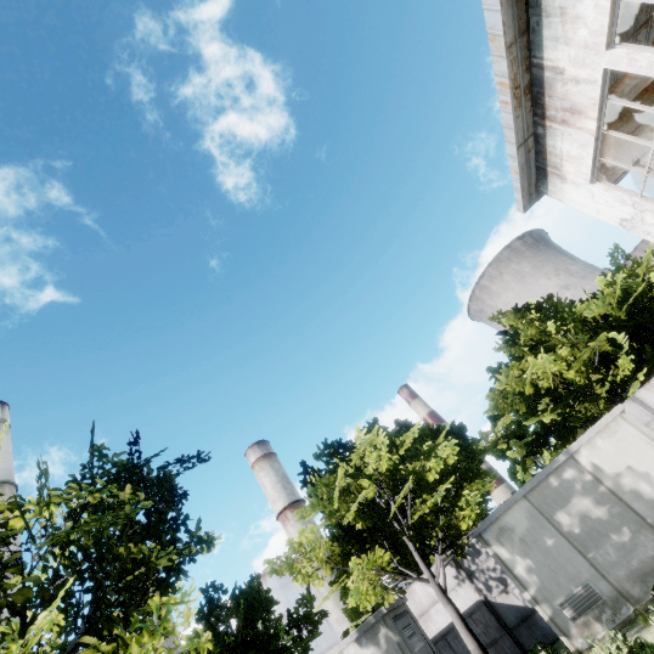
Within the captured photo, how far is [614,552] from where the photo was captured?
9821 millimetres

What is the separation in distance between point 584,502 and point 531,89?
11316 millimetres

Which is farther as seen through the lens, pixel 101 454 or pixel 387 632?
pixel 387 632

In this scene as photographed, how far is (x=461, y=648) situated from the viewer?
13.2m

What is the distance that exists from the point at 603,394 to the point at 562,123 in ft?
32.9

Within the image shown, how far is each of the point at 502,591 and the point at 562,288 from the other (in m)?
77.4

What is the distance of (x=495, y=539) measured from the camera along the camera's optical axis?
11017 millimetres

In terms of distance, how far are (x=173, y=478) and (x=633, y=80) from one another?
15.1 metres

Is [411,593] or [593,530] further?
[411,593]

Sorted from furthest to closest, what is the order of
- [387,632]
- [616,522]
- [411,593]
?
[411,593]
[387,632]
[616,522]

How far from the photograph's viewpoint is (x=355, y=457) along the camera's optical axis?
10424mm

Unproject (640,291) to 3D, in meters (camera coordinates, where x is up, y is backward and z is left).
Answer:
(1.41, -16.89, -13.00)

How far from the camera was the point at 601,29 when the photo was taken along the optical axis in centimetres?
861

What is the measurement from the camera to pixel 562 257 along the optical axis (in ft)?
272

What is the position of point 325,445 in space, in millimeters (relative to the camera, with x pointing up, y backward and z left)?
(-3738, -11940, 97)

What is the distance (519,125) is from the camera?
11838 millimetres

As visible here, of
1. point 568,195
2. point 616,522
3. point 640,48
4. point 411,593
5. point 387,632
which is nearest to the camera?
point 640,48

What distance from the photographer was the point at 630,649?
22.6 ft

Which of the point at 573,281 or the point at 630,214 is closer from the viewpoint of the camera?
the point at 630,214

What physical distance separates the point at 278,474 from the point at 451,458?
211 feet

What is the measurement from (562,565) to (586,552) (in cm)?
70

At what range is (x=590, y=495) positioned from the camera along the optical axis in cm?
1052

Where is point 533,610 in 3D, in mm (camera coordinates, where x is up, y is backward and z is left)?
(-9543, -12829, -6847)
